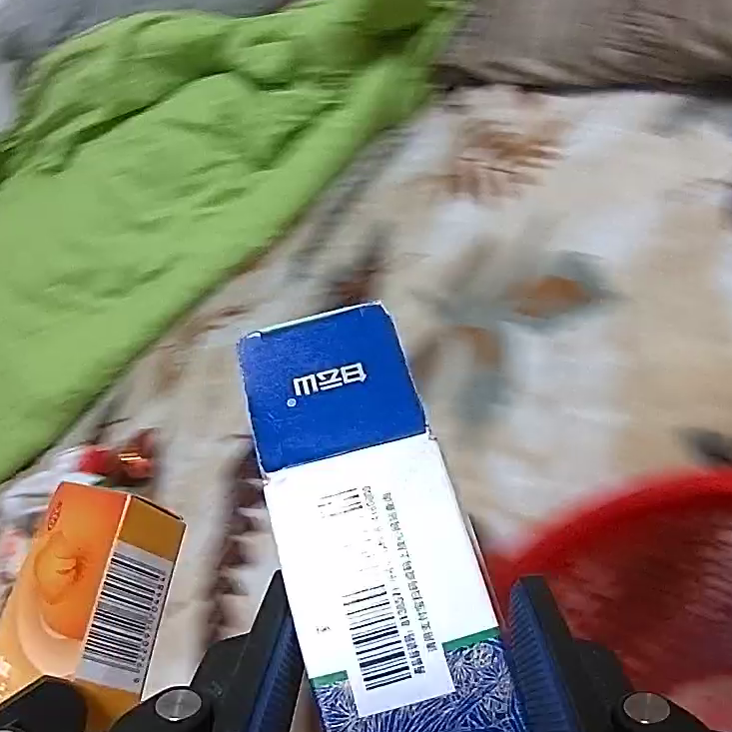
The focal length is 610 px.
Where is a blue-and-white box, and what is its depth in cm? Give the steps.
Pixel: (395, 624)
Endpoints: (292, 609), (477, 555)
Span in pixels = √((477 − 292)² + (609 − 555)²) = 193 px
True span ≈ 3.5 cm
Distance = focal length × true span / span in pixels = 610 × 3.5 / 193 = 11.1 cm
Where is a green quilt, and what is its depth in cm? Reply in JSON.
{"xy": [163, 147], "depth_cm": 72.9}
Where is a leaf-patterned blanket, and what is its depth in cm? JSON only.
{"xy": [617, 287], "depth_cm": 29.9}
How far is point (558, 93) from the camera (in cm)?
47.7
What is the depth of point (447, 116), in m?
0.589
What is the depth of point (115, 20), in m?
0.709
